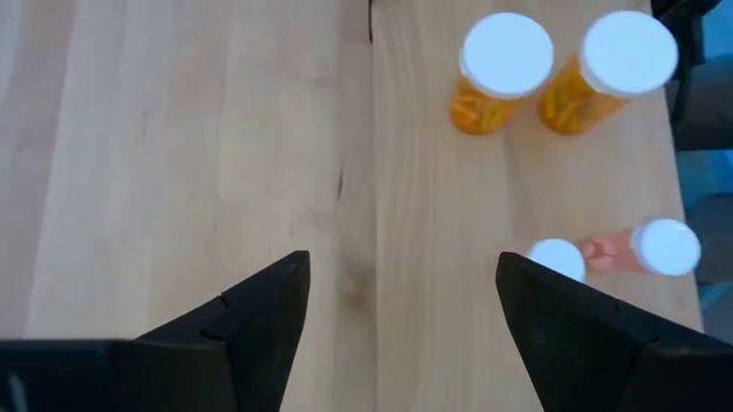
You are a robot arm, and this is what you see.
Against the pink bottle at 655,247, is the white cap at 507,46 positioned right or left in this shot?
Left.
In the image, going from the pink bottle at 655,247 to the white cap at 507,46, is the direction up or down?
Up.
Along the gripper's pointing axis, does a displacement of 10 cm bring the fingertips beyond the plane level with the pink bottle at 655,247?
Yes.
